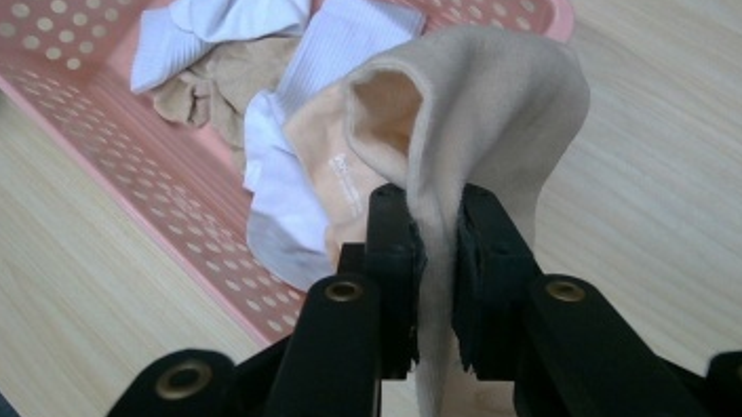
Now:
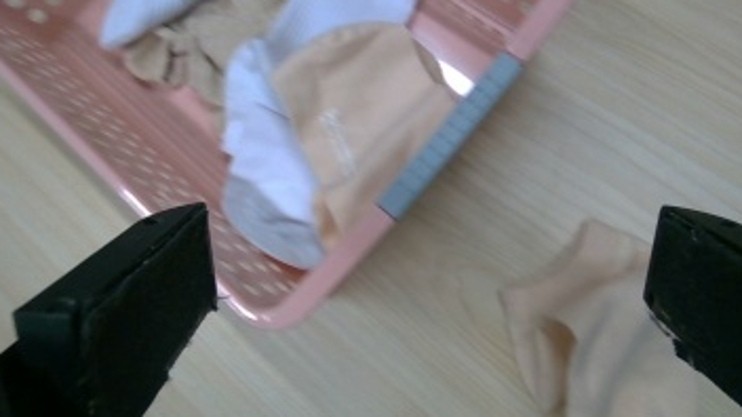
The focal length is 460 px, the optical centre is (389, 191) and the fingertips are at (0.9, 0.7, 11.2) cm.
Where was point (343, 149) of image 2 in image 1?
[351, 190]
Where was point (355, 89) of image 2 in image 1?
[360, 134]
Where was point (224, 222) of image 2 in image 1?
[249, 255]
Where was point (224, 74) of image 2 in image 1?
[242, 118]
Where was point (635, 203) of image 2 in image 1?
[614, 229]
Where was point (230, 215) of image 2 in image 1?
[254, 248]
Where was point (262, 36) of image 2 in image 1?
[275, 85]
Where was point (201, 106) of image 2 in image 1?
[223, 144]
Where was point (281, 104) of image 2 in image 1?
[294, 149]
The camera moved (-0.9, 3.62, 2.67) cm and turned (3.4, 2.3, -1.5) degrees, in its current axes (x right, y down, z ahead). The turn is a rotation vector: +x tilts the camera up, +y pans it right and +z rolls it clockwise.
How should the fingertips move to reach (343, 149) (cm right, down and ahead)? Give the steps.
Same point in image 1: (351, 190)
Lens distortion: small
Without the rotation = (351, 190) rotated by (-3.4, -2.3, 1.5) degrees = (332, 216)
Disparity in y = 216 - 149 = 67 px
Pixels from centre = 216 - 191 = 25 px
Depth = (focal length × move down - pixels from centre × move ahead) / disparity = (460 × 3.62 - 25 × 2.67) / 67 = (1665.2 - 66.75) / 67 = 1598.45 / 67 = 23.9 cm
Right of the camera = (x - centre x) × depth / focal length = (343 - 389) × 23.9 / 460 = -2.4 cm
Down from the camera = (y - centre y) × depth / focal length = (149 - 191) × 23.9 / 460 = -2.2 cm
Offset = (right, down, depth) - fingertips = (-2.4, -2.2, 23.9) - (0.9, 0.7, 11.2) = (-3.3, -2.9, 12.7) cm
Is that point where the fingertips would close? no
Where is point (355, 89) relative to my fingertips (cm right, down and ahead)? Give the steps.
Same point in image 1: (360, 134)
Lens distortion: small
Without the rotation = (360, 134) rotated by (-3.4, -2.3, 1.5) degrees = (343, 160)
Disparity in y = 160 - 89 = 71 px
Pixels from centre = 160 - 191 = -31 px
Depth = (focal length × move down - pixels from centre × move ahead) / disparity = (460 × 3.62 - (-31) × 2.67) / 71 = (1665.2 - (-82.77)) / 71 = 1747.97 / 71 = 24.6 cm
Right of the camera = (x - centre x) × depth / focal length = (355 - 389) × 24.6 / 460 = -1.8 cm
Down from the camera = (y - centre y) × depth / focal length = (89 - 191) × 24.6 / 460 = -5.5 cm
Offset = (right, down, depth) - fingertips = (-1.8, -5.5, 24.6) - (0.9, 0.7, 11.2) = (-2.7, -6.2, 13.4) cm
Is that point where the fingertips would close? no
